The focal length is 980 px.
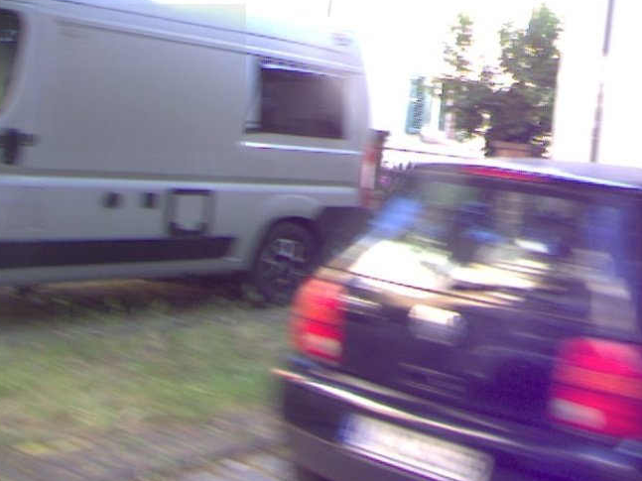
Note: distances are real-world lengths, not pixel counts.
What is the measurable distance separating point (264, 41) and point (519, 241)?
4.47 metres

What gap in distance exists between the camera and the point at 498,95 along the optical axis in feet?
53.5

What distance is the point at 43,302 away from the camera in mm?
7740

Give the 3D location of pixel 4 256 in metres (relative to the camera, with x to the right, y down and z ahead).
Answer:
(-1.88, 0.08, 6.70)

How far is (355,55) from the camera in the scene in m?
8.91

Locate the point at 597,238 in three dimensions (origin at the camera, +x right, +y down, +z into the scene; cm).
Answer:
(93, 0, 321)

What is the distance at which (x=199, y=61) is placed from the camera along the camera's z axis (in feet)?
24.9

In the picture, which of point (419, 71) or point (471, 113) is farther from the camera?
point (419, 71)

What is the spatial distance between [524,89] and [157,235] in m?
9.84

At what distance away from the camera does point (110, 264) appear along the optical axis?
23.7ft

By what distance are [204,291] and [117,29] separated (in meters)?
2.90

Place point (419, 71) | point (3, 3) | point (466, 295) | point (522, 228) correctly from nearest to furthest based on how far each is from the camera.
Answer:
point (466, 295) < point (522, 228) < point (3, 3) < point (419, 71)

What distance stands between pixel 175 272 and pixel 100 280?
59 cm

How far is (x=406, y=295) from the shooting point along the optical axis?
3.54 metres

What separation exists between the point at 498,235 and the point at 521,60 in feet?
42.1

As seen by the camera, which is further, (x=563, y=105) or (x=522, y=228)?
(x=563, y=105)

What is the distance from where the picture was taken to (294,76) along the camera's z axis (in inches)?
332

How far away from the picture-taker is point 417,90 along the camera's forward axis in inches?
865

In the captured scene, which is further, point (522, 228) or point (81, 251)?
point (81, 251)

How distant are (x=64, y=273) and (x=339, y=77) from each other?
288 cm

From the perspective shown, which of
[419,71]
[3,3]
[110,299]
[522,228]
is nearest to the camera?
[522,228]

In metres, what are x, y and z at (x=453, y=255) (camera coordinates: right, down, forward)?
(0.49, 0.05, 3.60)

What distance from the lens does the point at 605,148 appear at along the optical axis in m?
14.0
